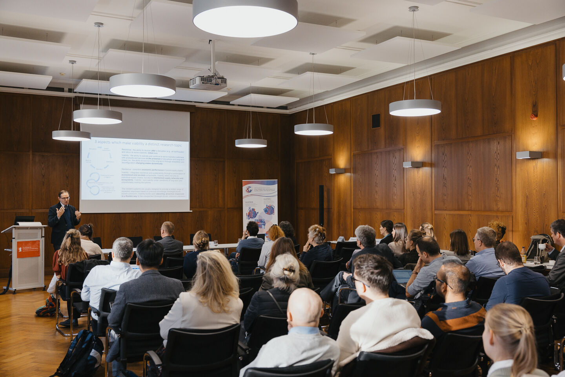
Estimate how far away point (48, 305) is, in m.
6.883
